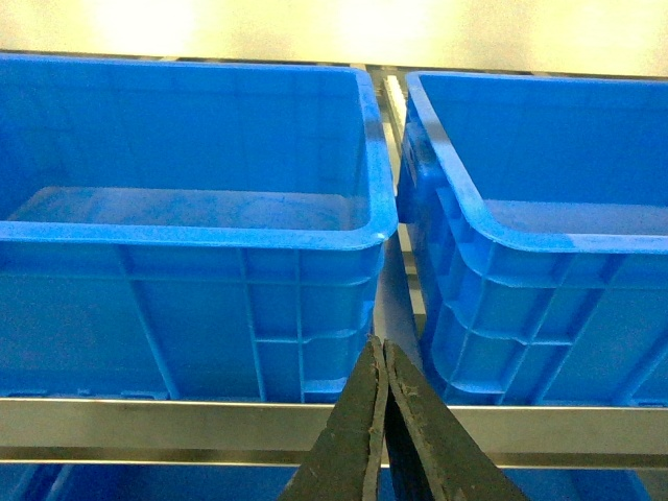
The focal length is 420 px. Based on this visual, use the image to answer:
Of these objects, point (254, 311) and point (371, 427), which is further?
point (254, 311)

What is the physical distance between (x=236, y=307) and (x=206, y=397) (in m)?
0.097

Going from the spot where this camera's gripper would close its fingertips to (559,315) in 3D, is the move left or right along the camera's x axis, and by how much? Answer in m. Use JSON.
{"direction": "right", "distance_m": 0.122}

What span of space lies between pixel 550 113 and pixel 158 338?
0.468 m

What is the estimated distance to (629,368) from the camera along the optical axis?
0.941 feet

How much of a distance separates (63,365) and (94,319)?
6.0 centimetres

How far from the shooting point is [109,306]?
0.789 ft

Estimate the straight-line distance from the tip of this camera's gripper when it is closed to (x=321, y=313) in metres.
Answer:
0.150

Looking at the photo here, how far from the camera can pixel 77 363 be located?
277 mm

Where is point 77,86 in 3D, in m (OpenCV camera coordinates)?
(-0.286, -0.190, 0.454)

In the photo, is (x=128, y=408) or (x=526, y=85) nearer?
(x=128, y=408)

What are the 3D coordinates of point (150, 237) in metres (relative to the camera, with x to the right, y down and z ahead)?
(-0.094, -0.012, 0.207)

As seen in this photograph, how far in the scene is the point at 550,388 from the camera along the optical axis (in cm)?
29.9

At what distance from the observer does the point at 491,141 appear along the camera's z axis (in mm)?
498

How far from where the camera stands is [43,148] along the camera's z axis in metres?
0.502

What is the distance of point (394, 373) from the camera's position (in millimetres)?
86

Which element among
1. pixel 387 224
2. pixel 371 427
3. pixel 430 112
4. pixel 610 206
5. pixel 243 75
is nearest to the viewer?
pixel 371 427

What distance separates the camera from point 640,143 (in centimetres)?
50.2

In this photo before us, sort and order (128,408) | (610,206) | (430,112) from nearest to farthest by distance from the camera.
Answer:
(128,408) < (430,112) < (610,206)

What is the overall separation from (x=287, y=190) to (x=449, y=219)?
300mm

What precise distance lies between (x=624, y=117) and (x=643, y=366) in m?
0.334

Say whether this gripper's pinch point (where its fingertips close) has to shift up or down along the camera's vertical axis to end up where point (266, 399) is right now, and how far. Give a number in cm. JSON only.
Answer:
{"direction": "down", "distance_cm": 7.5}

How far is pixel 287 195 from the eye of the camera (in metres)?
0.533

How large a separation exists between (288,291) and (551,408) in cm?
21.4

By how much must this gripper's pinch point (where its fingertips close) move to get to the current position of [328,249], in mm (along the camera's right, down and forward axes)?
(-16, -28, 110)

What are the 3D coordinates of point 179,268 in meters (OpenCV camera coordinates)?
(-0.086, 0.004, 0.224)

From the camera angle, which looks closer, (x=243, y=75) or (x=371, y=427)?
(x=371, y=427)
